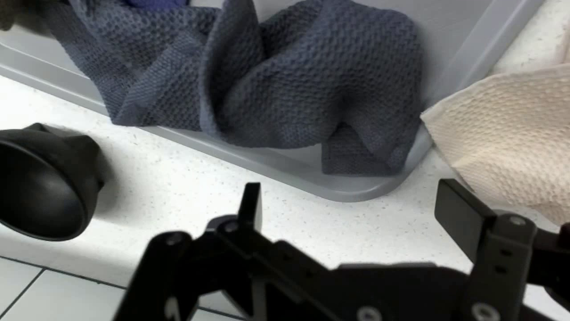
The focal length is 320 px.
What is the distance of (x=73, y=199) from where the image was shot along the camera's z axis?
0.344 m

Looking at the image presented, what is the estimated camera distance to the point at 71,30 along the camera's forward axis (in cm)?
25.9

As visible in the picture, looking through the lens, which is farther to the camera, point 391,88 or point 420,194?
point 420,194

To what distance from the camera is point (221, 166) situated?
1.057 feet

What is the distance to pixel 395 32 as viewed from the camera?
0.667 ft

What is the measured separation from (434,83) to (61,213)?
379 mm

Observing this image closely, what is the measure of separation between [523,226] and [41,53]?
1.162ft

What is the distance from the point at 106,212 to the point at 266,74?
0.987 feet

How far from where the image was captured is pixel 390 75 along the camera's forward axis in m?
0.210

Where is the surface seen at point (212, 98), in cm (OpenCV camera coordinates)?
(-4.5, -3.5, 19.4)

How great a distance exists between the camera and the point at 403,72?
21.4 centimetres

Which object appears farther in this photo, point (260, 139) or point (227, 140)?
point (260, 139)

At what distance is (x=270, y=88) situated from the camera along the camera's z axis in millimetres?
209

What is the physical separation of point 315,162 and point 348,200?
0.151ft

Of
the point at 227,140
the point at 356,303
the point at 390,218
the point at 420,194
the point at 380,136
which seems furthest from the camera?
the point at 390,218

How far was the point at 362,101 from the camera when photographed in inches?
9.17

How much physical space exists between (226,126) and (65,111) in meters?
0.213

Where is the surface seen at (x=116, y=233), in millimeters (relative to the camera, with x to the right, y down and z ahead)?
(-216, 96, 408)

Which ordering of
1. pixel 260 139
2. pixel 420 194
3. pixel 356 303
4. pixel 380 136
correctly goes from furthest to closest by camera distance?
pixel 420 194
pixel 380 136
pixel 260 139
pixel 356 303

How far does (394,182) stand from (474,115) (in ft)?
0.264

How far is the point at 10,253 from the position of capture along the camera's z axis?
1.544ft

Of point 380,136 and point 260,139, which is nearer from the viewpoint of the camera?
point 260,139

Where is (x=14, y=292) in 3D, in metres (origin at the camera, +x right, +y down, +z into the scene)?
(-0.373, 0.185, 0.442)
